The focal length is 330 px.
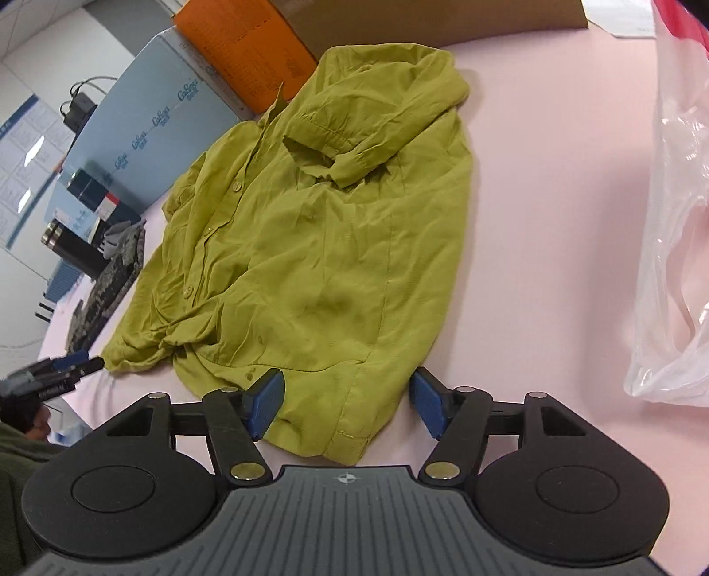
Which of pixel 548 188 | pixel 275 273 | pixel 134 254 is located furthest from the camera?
pixel 134 254

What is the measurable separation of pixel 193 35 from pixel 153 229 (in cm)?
40.1

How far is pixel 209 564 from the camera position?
33mm

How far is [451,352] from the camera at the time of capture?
6.92 inches

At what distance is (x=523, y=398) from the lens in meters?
0.145

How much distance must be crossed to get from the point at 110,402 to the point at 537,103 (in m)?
0.612

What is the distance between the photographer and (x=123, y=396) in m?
0.345

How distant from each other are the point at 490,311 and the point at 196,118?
634mm

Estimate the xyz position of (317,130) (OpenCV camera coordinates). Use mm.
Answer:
(-23, -148, 270)

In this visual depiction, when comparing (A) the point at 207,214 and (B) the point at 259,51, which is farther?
(B) the point at 259,51

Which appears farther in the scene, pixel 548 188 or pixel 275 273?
pixel 275 273

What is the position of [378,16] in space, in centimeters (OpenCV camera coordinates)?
(5.0, -39.3, 34.3)

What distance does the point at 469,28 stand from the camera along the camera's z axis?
1.048 feet

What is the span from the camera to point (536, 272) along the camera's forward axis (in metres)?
0.172

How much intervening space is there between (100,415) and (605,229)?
589mm

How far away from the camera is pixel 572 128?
200mm

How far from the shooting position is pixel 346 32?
0.379 m
